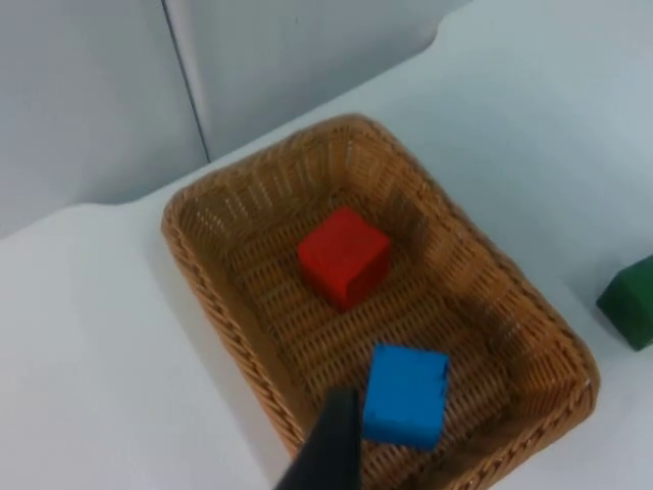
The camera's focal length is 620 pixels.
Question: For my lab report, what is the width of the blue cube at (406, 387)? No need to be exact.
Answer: 48 millimetres

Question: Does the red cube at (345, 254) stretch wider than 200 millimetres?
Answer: no

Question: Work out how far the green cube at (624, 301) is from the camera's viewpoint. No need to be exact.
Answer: 462 millimetres

